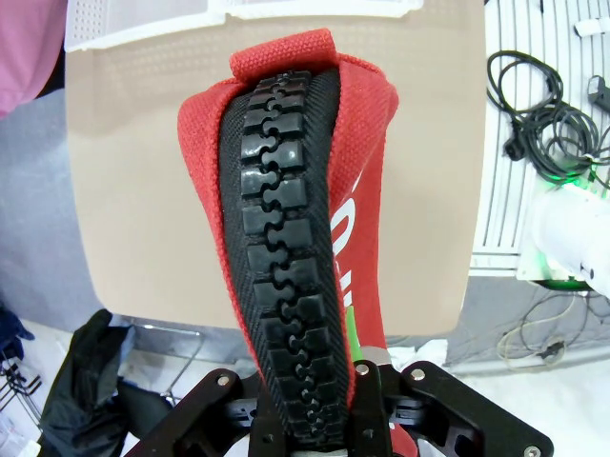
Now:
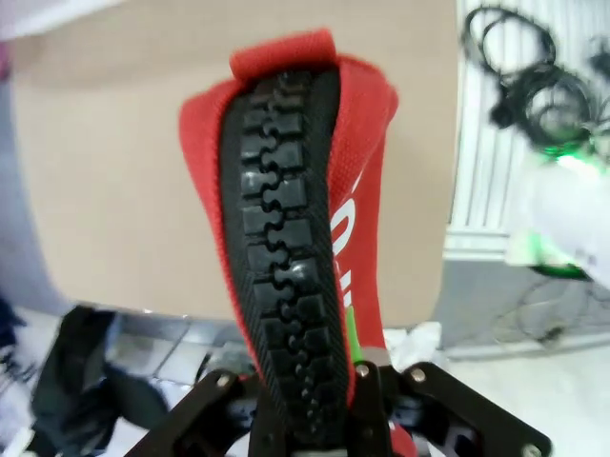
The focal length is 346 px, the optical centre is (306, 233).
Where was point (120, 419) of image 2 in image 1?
[130, 434]
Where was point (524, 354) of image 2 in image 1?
[527, 369]
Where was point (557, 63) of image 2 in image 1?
[561, 101]
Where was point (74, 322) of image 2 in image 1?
[88, 336]
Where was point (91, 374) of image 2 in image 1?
[104, 389]
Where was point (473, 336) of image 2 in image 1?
[479, 352]
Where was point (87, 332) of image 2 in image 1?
[100, 347]
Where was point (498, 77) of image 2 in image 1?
[512, 114]
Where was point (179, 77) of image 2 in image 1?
hidden
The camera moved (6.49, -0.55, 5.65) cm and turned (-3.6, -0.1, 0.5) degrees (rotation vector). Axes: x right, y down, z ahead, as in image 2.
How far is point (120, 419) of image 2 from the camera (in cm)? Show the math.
Match in image 1: (130, 434)
Lens distortion: too large to triangulate
Depth by eye ≈ 156.4 cm
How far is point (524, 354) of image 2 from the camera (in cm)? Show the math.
Match in image 1: (527, 369)
Lens distortion: too large to triangulate
Depth by eye ≈ 143.9 cm
